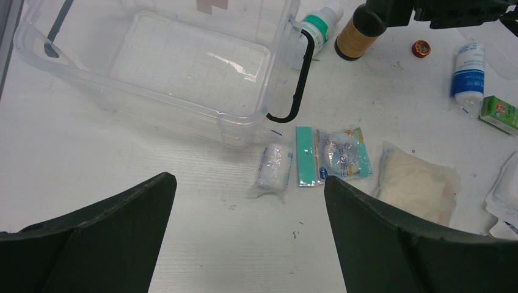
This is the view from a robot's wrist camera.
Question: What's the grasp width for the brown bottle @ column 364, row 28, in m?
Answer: 0.041 meters

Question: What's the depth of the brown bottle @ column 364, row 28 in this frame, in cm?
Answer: 31.6 centimeters

